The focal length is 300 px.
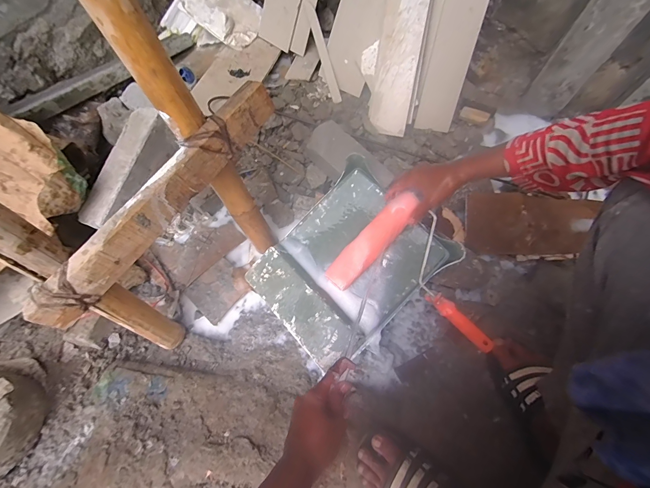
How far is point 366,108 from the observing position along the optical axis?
2.897 feet

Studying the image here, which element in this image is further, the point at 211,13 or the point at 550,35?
the point at 211,13

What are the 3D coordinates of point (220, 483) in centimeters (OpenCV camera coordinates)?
(-17.7, 40.7, 51.1)

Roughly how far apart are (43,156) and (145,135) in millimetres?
194

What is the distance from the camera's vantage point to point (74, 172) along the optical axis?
2.055 feet

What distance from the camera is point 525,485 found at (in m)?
0.491

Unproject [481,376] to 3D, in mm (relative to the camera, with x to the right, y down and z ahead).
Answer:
(317, 269, 609)

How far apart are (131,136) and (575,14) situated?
1.159 meters

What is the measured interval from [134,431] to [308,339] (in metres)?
0.363

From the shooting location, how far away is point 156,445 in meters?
0.532

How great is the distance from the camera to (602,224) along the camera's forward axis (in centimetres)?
36.7

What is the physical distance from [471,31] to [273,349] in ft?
3.021

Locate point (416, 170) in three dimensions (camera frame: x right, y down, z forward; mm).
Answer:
(168, -135, 554)

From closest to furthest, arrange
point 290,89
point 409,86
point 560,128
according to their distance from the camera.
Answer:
point 560,128, point 409,86, point 290,89

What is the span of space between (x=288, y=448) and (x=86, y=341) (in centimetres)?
55.1

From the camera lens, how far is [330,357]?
556 millimetres

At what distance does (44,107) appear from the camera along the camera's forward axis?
0.768 m

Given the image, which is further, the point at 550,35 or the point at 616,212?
the point at 550,35

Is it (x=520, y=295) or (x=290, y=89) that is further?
(x=290, y=89)

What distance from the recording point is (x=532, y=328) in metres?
0.674

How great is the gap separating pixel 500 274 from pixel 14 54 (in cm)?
133.4

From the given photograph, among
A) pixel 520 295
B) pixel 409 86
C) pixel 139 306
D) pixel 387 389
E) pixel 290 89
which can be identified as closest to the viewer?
pixel 139 306

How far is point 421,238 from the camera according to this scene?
0.640 meters
